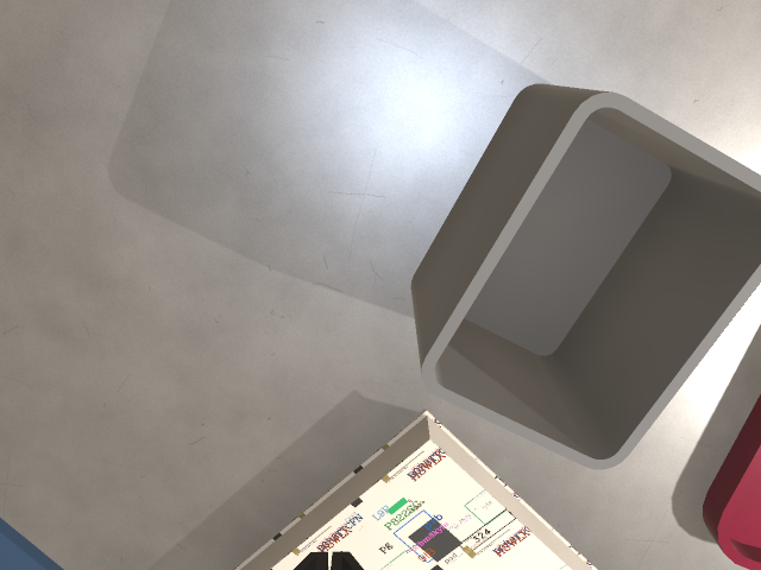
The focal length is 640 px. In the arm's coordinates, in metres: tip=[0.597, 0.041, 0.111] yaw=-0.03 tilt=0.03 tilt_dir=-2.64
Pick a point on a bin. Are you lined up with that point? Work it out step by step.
Bin: pixel (585, 272)
Spot straight below the gripper: (361, 272)
Gap right in the picture ≈ 0.096 m
Gap up in the picture ≈ -0.001 m
Picture right, in the arm's axes = (cos(yaw), sin(yaw)) = (cos(-0.03), sin(-0.03)) = (1.000, -0.030)
Picture up, in the arm's axes = (-sin(yaw), cos(yaw)) = (0.030, 1.000)
Move = gap right * picture right + gap up * picture up = 0.096 * (1.000, -0.030) + (-0.001) * (0.030, 1.000) = (0.096, -0.004) m
Target = tip + move = (0.597, 0.041) + (0.096, -0.004) = (0.693, 0.037) m
Distance to move = sqrt(0.096^2 + (-0.004)^2) = 0.096 m
Lined up (within 0.02 m)? 0.096 >= 0.02, so no
